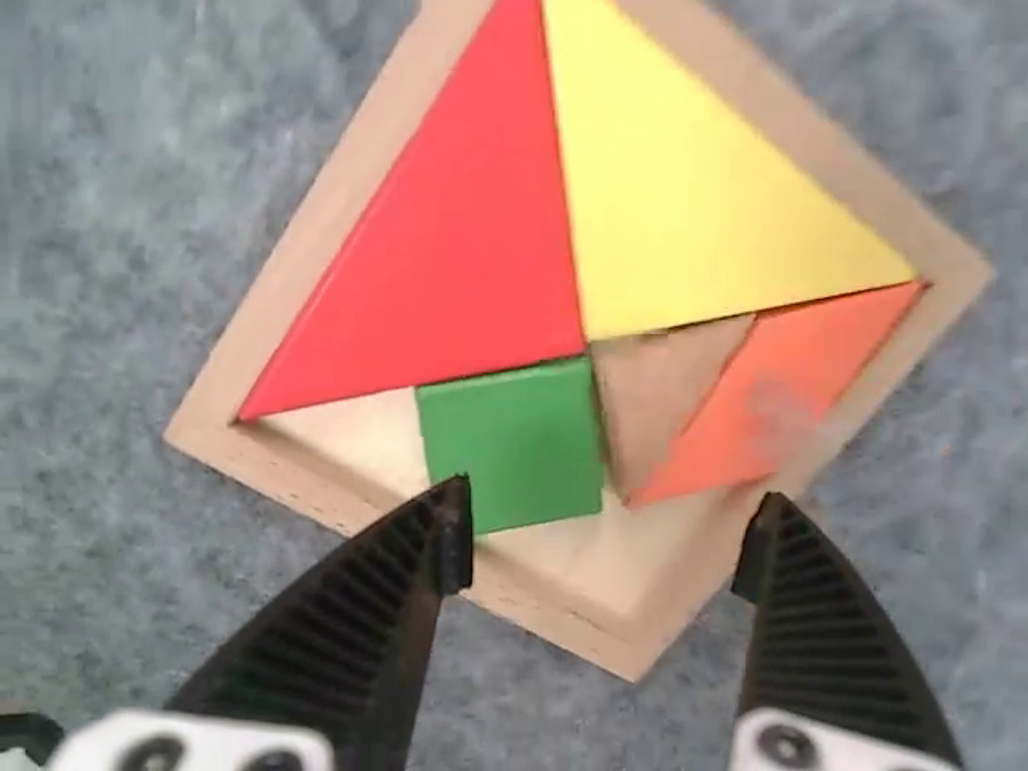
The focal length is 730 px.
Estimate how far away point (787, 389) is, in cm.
16.8
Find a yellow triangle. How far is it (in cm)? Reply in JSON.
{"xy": [697, 225], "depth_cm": 15.4}
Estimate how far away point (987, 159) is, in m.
0.16
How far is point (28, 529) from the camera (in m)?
0.16
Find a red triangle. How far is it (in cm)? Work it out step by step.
Pixel: (447, 285)
Edge pixels: (373, 199), (580, 329)
Size in the image = sqrt((580 - 373)^2 + (329 - 199)^2) = 244 px
Physical size ≈ 5.0 cm
Depth = focal length * physical size / size in the image = 730 * 5.0 / 244 = 15.0 cm
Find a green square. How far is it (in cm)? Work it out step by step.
Pixel: (516, 429)
Edge pixels: (427, 464), (598, 432)
Size in the image = sqrt((598 - 427)^2 + (464 - 432)^2) = 174 px
Physical size ≈ 3.9 cm
Depth = focal length * physical size / size in the image = 730 * 3.9 / 174 = 16.4 cm
